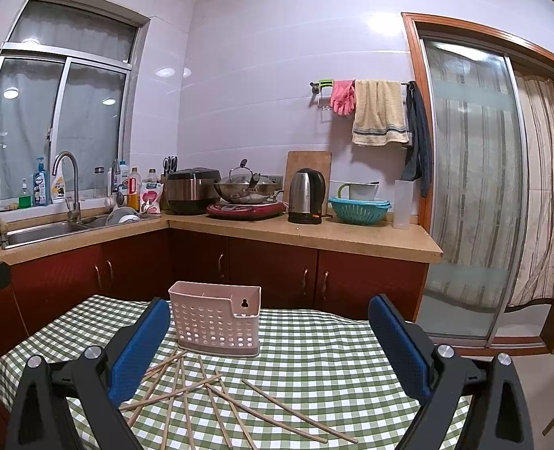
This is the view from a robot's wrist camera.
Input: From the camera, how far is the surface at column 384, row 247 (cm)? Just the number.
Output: 69.8
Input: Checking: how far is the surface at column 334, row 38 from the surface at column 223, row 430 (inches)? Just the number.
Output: 68.5
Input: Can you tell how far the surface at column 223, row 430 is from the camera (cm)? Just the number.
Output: 26.9
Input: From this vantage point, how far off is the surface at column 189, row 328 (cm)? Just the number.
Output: 46.1
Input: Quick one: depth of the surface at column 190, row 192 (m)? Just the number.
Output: 1.192
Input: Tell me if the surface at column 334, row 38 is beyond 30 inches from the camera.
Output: Yes
